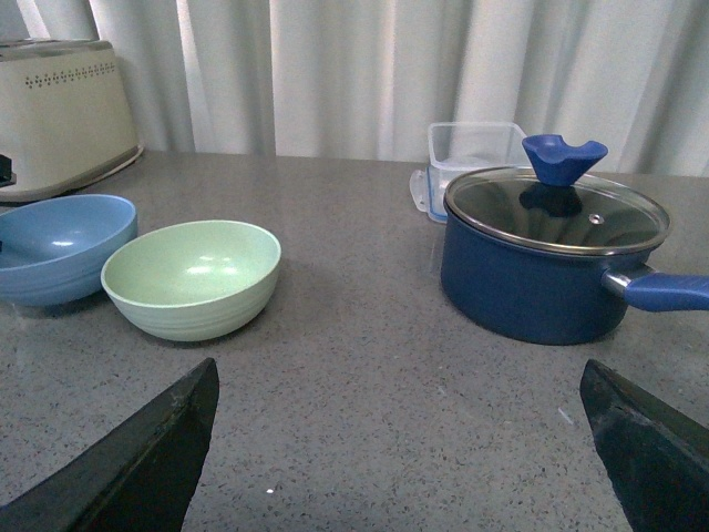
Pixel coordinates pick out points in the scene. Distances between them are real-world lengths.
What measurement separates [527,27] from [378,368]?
569 mm

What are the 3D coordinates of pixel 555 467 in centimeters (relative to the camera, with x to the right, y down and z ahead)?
(11.7, 11.4, 25.5)

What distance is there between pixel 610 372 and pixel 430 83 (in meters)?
0.679

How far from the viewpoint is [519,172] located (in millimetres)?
420

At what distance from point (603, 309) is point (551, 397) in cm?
8.3

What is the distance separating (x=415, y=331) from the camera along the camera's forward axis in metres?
0.363

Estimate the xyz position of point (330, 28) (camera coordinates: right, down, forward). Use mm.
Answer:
(-38, -376, 677)

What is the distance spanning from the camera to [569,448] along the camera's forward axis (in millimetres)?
267

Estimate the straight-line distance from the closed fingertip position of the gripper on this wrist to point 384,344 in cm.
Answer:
25.3

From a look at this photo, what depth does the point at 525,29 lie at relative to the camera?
0.628 m

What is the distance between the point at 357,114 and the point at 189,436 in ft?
2.380

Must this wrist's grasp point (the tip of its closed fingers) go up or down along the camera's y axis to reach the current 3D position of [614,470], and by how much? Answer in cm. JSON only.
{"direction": "down", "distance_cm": 1.8}

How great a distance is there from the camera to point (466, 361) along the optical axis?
0.333 meters

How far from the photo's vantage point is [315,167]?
0.730 m

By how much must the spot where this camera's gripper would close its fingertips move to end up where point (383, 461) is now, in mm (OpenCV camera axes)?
(9, 89, 158)

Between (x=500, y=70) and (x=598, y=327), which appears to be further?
(x=500, y=70)

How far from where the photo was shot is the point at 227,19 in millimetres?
684

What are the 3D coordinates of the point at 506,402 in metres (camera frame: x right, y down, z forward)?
(0.103, 0.089, 0.298)

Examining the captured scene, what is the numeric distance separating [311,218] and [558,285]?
32.5 centimetres

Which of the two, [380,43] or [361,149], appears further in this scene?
[361,149]

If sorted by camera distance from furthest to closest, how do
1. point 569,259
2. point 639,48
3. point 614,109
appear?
1. point 614,109
2. point 639,48
3. point 569,259

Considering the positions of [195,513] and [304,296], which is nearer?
[195,513]

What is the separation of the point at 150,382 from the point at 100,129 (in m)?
0.528

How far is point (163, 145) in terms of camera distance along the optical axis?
0.814 meters

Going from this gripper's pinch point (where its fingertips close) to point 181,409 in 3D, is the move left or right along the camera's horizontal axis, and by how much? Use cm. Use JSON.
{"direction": "left", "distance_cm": 4.0}

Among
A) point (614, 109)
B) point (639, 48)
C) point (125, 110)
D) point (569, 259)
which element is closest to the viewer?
point (569, 259)

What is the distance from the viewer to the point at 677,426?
0.248ft
